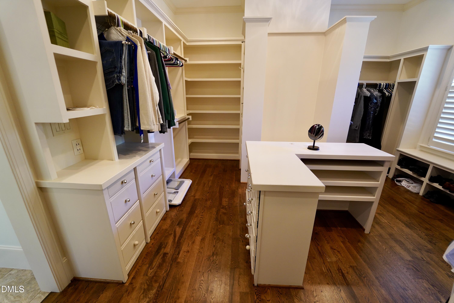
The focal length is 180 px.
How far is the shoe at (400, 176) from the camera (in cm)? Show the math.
Opposite edges: (391, 179), (408, 177)
Actual size across the line of sight ~ 30.7 cm
Size in pixels = sqrt((408 - 391)**2 + (179 - 177)**2) = 17 px
Depth = focal length * actual size / size in pixels = 180 * 30.7 / 17 = 325.1 cm
